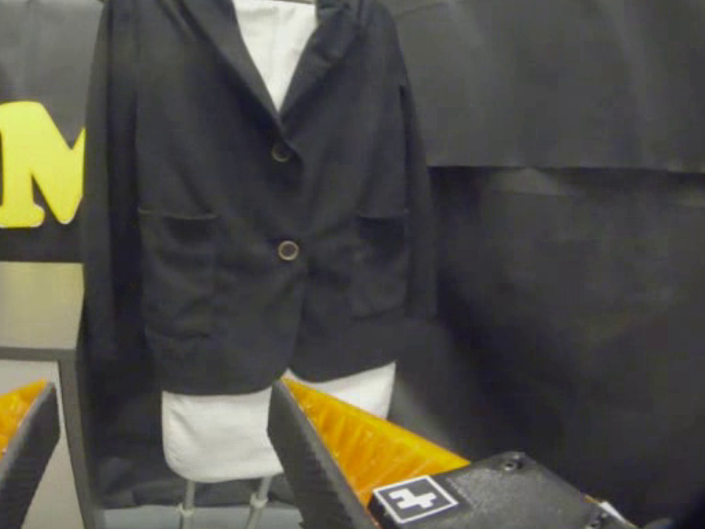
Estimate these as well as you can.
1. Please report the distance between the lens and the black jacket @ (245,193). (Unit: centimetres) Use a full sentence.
In this image, the depth of the black jacket @ (245,193) is roughly 45.5 cm.
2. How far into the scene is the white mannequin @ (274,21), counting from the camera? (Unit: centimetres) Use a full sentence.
The distance between the lens and the white mannequin @ (274,21) is 45.1 cm.
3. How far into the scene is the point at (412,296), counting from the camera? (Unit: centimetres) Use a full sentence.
The camera sees the point at (412,296) at a depth of 64.9 cm.
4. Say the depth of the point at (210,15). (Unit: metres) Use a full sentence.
The distance from the camera to the point at (210,15) is 0.395 m.
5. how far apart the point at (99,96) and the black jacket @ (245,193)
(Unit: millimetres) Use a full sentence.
The actual distance between the point at (99,96) and the black jacket @ (245,193) is close to 206 mm.
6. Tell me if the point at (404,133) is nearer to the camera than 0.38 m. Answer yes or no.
No
